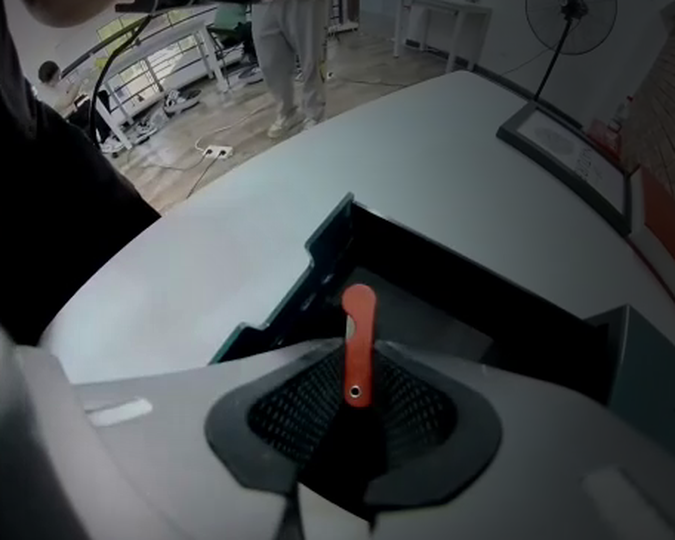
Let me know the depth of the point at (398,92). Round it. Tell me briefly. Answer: 0.24 m.
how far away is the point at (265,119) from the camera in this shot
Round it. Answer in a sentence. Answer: That's 1.28 m.
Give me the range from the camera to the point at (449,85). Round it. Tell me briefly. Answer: Close to 0.25 m.
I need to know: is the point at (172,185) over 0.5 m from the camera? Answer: Yes
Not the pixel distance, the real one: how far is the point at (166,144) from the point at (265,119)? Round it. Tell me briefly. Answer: Close to 0.81 m.
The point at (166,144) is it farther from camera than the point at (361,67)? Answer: No
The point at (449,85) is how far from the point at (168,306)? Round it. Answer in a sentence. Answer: They're about 0.45 m apart.
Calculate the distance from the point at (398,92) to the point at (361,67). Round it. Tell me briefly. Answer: About 2.19 m.
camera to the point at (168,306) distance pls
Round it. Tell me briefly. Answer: Maybe 0.16 m.
